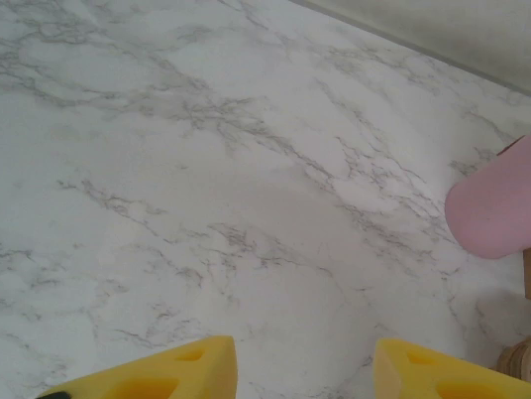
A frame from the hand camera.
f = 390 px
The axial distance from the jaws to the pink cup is 270 millimeters.
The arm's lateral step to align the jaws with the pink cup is 206 millimeters right.
